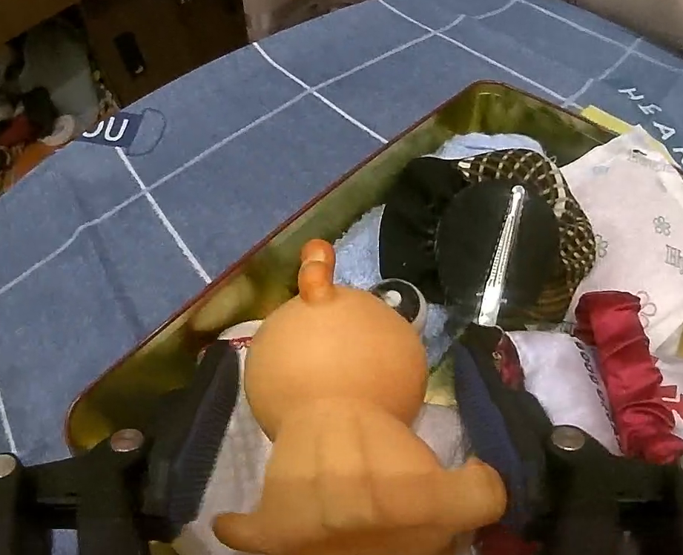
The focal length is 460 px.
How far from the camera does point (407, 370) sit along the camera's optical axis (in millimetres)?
91

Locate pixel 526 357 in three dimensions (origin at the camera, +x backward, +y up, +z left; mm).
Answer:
(-114, -22, -49)

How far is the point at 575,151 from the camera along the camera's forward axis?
0.179 metres

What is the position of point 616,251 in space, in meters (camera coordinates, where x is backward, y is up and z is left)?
(-0.140, 0.007, -0.097)

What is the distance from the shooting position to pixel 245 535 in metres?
0.073

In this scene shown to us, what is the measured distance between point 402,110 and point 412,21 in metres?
0.124

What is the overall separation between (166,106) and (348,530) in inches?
11.22

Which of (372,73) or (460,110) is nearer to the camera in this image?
(460,110)

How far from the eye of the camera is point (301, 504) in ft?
0.236

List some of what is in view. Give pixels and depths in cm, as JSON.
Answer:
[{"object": "orange soft toy", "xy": [341, 441], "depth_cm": 7.9}, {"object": "black hat", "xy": [486, 226], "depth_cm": 13.4}, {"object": "red cloth", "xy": [638, 367], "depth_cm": 10.5}, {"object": "white packet", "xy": [660, 219], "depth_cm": 14.0}, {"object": "gold tray", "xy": [497, 100], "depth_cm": 19.6}, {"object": "light blue towel", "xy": [360, 241], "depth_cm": 16.7}]

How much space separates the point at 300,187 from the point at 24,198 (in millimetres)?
187

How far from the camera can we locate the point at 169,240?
0.724 feet

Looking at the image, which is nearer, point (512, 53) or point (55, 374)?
point (55, 374)

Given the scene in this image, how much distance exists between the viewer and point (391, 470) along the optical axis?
0.241 ft

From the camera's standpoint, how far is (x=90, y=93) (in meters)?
0.786

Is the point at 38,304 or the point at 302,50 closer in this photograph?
the point at 38,304

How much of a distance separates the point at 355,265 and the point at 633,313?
0.095m

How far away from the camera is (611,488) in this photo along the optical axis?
0.064 metres
